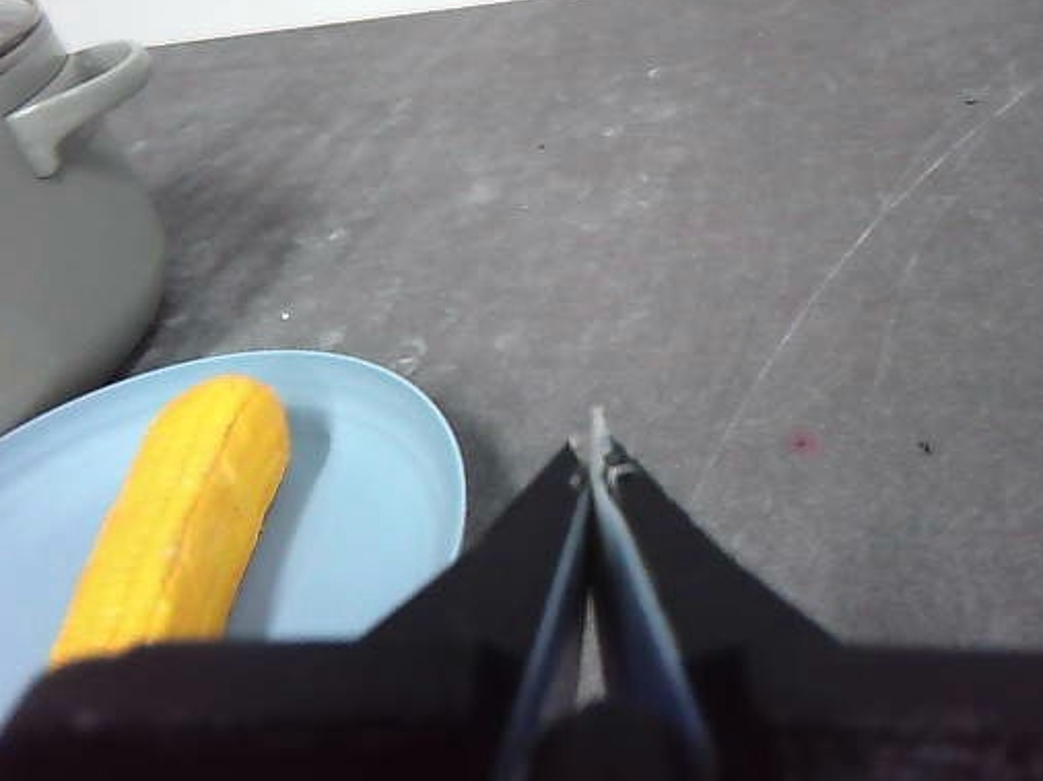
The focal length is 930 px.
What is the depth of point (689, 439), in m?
0.305
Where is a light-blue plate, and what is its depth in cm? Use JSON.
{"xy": [363, 524], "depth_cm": 29.3}
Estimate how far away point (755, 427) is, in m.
0.305
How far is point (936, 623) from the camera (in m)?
0.236
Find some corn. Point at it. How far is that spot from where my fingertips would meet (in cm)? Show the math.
Where the fingertips would meet: at (592, 462), depth ≈ 13.4 cm
Corn: at (180, 528), depth ≈ 25.5 cm
Forward = object depth − fingertip depth = 25.5 − 13.4 = 12.1 cm
Right of the fingertips ≈ -11.3 cm
Down from the fingertips ≈ 4.1 cm
Straight-line distance = √(forward² + right² + down²) = √(12.1² + (-11.3)² + 4.1²) = 17.1 cm
